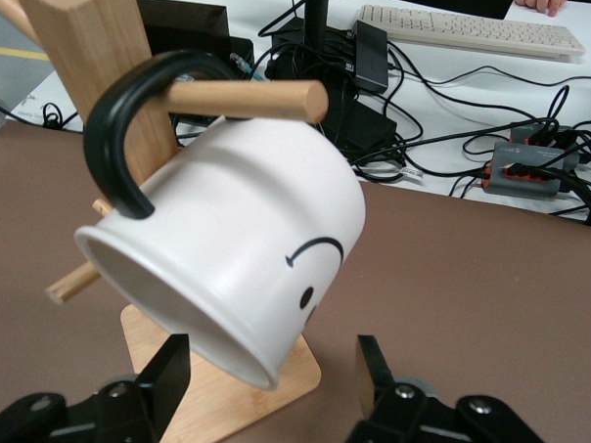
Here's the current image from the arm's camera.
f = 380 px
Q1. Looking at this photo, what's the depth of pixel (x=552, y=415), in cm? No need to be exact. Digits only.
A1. 36

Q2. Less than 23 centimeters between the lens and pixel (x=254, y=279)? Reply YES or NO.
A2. YES

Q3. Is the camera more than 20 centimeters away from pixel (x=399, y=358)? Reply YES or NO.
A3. YES

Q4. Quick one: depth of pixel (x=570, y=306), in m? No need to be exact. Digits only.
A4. 0.42

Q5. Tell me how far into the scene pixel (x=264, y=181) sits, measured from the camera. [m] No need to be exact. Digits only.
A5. 0.13

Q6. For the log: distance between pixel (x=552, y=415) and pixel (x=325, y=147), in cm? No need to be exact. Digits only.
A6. 38

